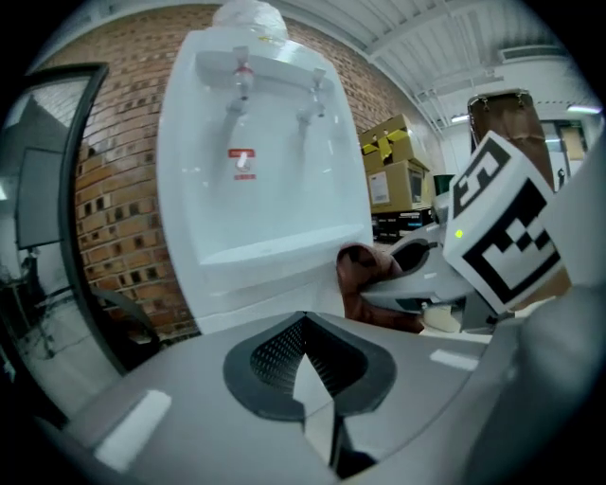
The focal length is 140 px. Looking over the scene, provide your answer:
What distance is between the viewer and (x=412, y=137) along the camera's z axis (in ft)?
1.54

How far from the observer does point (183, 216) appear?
0.364ft

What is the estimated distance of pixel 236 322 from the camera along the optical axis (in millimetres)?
138

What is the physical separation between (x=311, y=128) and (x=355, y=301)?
0.886 ft

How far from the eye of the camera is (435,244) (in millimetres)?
109

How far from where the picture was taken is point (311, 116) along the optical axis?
0.661 feet

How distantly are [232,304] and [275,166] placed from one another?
0.586ft

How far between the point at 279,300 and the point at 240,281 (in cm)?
5.2

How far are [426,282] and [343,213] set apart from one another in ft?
0.57

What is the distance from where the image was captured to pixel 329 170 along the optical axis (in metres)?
0.22

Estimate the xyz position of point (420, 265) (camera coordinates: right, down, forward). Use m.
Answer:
(0.105, 0.021, 0.105)

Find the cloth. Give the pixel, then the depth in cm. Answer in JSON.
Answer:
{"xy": [365, 275], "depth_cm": 14.5}

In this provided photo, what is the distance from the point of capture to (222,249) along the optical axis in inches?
5.97

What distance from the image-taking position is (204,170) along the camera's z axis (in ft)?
0.44

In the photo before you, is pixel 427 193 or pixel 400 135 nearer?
pixel 400 135

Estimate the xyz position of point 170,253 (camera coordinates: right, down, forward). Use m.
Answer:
(-0.123, 0.010, 0.107)

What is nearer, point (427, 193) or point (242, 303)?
point (242, 303)

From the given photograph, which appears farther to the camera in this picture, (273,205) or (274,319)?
(273,205)
